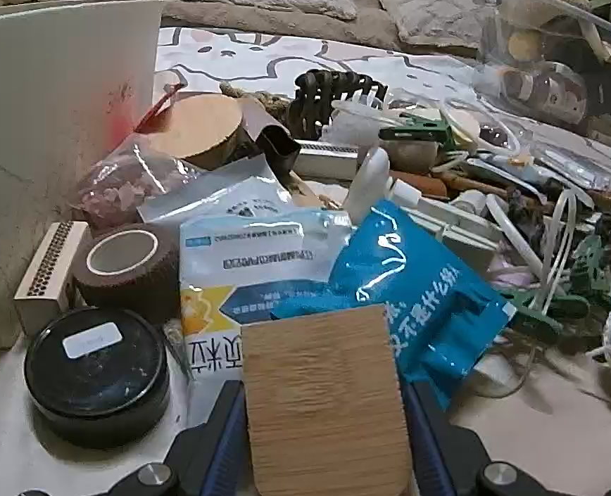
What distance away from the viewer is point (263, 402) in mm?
110

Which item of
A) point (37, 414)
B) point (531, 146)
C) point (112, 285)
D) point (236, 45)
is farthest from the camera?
point (236, 45)

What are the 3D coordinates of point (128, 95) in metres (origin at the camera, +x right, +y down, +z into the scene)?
(-0.124, -0.109, 0.273)

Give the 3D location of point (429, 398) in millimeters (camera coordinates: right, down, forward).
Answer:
(32, 39, 104)

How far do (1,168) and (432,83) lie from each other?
65.1cm

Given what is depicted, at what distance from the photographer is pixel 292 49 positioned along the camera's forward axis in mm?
683

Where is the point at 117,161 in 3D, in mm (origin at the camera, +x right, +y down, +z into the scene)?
(-92, -44, 197)

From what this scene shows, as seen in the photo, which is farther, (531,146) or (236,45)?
(236,45)

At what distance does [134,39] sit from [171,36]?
506 millimetres

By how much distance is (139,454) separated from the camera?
11.1 cm

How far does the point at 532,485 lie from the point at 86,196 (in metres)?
0.207

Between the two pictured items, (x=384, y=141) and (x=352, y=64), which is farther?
(x=352, y=64)

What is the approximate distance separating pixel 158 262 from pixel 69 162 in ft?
0.279

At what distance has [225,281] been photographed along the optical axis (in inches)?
5.69

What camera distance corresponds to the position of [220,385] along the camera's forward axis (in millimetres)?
123

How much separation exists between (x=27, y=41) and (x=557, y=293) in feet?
0.743

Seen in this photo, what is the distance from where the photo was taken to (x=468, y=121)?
0.321 m

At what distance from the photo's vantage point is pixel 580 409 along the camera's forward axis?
140 mm

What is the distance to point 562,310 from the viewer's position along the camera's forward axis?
156mm

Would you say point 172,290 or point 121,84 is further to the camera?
point 121,84

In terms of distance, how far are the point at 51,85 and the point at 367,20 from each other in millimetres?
902

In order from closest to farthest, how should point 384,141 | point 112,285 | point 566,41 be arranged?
point 112,285 < point 384,141 < point 566,41

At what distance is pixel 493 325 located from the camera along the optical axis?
0.142 meters
